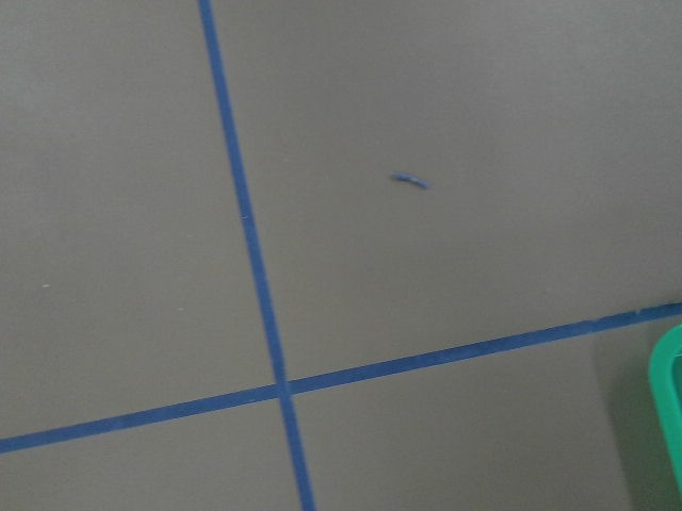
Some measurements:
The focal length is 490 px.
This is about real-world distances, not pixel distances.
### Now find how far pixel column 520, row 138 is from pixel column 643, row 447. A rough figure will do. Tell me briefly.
About 250 mm apart.

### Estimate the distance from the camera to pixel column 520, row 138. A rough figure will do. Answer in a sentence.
It's about 392 mm away.

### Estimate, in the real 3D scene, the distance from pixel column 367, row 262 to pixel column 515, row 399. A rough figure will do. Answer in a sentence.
My estimate is 153 mm.

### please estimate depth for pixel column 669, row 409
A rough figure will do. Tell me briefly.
331 mm from the camera.

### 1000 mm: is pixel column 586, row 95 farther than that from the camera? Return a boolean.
false

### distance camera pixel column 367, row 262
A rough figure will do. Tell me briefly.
Roughly 389 mm.

